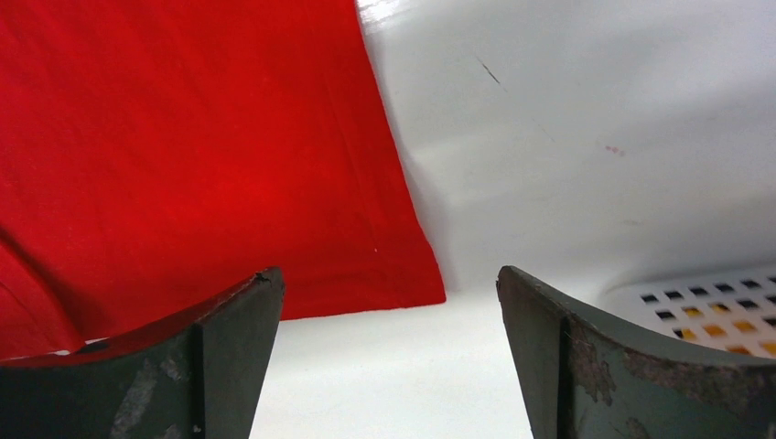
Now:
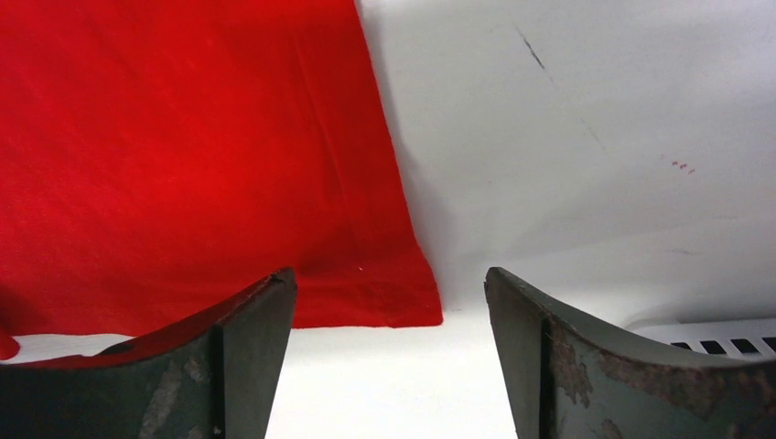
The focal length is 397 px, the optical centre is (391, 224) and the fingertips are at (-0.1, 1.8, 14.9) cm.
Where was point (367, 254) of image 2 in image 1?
[381, 241]
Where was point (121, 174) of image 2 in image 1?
[191, 183]
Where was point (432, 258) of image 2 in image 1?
[433, 241]
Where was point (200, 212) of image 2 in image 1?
[250, 211]
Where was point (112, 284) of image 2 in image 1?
[172, 283]
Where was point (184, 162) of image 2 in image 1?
[240, 170]
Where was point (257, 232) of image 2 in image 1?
[293, 227]
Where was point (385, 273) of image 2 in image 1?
[395, 255]
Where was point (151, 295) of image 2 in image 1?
[203, 292]
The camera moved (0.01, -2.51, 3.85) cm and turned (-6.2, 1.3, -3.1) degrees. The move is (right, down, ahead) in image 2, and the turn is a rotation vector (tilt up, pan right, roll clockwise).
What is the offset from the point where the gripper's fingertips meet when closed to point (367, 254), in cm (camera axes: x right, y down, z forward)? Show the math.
Match in image 1: (381, 241)
Lens distortion: small
Corrected for the turn = (381, 241) rotated by (6.2, -1.3, 3.1) degrees = (372, 197)
Disparity in y = 197 - 254 = -57 px
Pixels from centre = 197 - 224 = -27 px
Depth = (focal length * move down - pixels from centre * move ahead) / disparity = (397 * (-2.51) - (-27) * 3.85) / (-57) = (-996.47 - (-103.95)) / (-57) = -892.52 / (-57) = 15.7 cm
Right of the camera = (x - centre x) * depth / focal length = (367 - 391) * 15.7 / 397 = -0.9 cm
Down from the camera = (y - centre y) * depth / focal length = (254 - 224) * 15.7 / 397 = 1.2 cm
From the fingertips = (right, down, depth) - fingertips = (-0.9, 1.2, 15.7) - (-0.1, 1.8, 14.9) = (-0.8, -0.6, 0.8) cm
Between the fingers? maybe
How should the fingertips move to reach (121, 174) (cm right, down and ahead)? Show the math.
Match in image 1: (191, 183)
Lens distortion: small
Corrected for the turn = (191, 183) rotated by (6.2, -1.3, 3.1) degrees = (179, 127)
Disparity in x = 179 - 121 = 58 px
Pixels from centre = 179 - 391 = -212 px
Depth = (focal length * move right - pixels from centre * move ahead) / disparity = (397 * 0.01 - (-212) * 3.85) / 58 = (3.97 - (-816.2)) / 58 = 820.17 / 58 = 14.1 cm
Right of the camera = (x - centre x) * depth / focal length = (121 - 391) * 14.1 / 397 = -9.6 cm
Down from the camera = (y - centre y) * depth / focal length = (174 - 224) * 14.1 / 397 = -1.8 cm
From the fingertips = (right, down, depth) - fingertips = (-9.6, -1.8, 14.1) - (-0.1, 1.8, 14.9) = (-9.5, -3.6, -0.8) cm
Between the fingers? no
